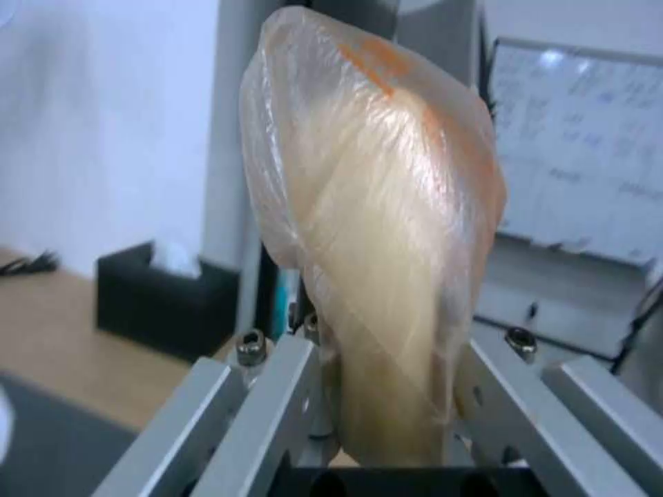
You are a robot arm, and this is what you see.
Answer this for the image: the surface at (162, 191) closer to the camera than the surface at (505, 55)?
yes
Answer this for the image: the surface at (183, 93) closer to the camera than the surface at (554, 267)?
yes
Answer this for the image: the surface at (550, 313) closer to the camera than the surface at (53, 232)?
no
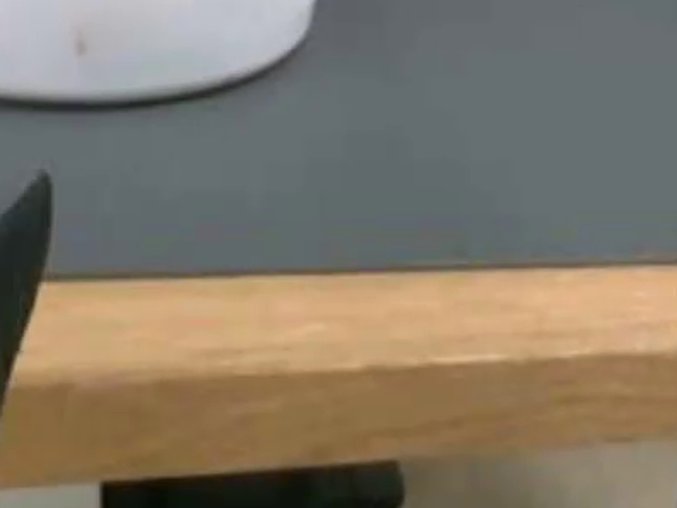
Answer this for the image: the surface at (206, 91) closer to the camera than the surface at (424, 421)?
no
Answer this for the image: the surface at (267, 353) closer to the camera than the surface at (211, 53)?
yes
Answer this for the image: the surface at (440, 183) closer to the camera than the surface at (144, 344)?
no
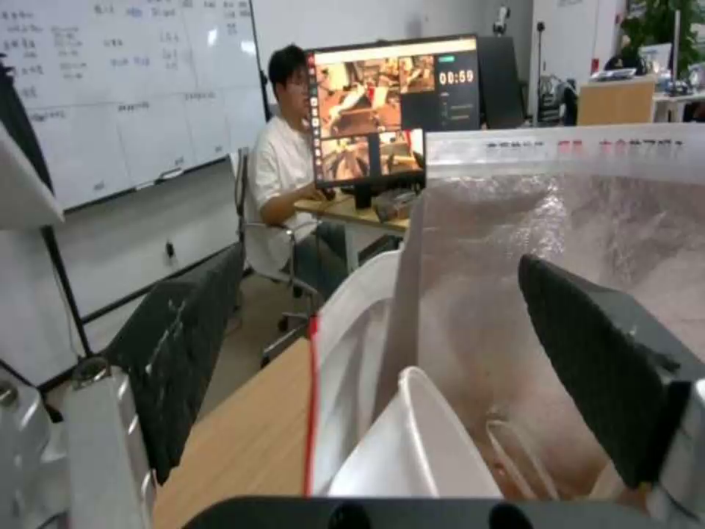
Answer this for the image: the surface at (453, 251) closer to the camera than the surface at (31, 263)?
yes
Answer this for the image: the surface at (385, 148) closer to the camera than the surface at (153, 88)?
yes
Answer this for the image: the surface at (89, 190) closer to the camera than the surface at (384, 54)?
no
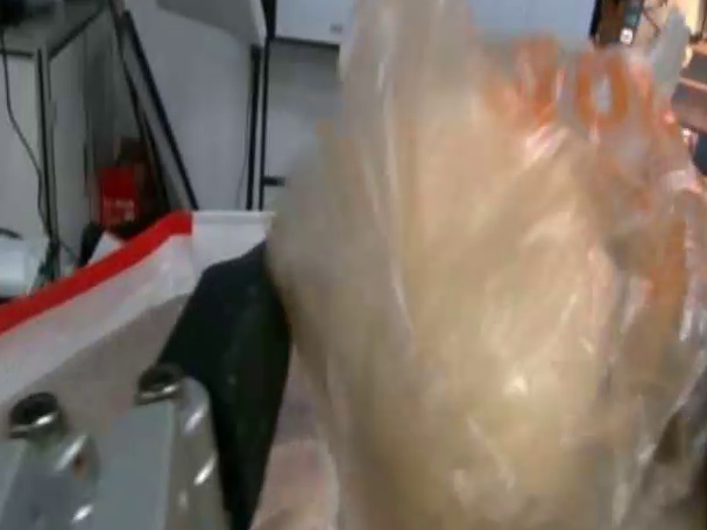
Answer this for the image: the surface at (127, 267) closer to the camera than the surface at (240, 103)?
yes
